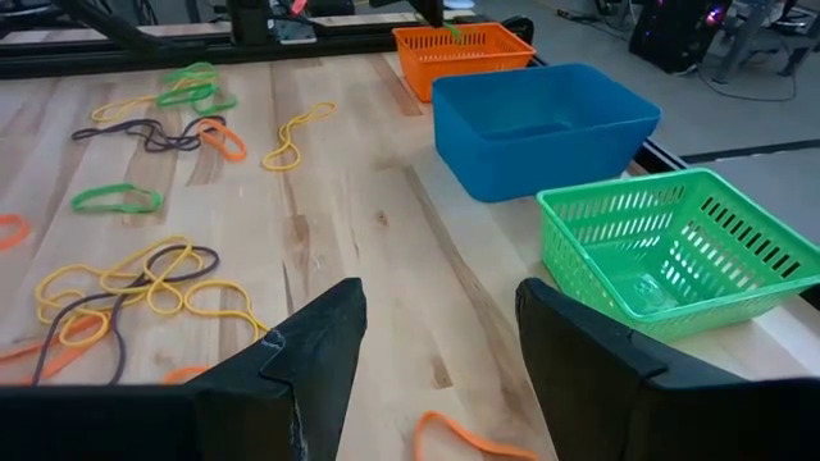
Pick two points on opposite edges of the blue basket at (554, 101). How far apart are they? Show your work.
Actual size ~ 19.7 cm
Opposite edges: (436, 142), (659, 118)
Size in pixels = sqrt((659 - 436)**2 + (142 - 118)**2) = 224 px
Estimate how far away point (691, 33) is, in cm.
264.0
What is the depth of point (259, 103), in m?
0.494
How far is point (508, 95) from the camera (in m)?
0.439
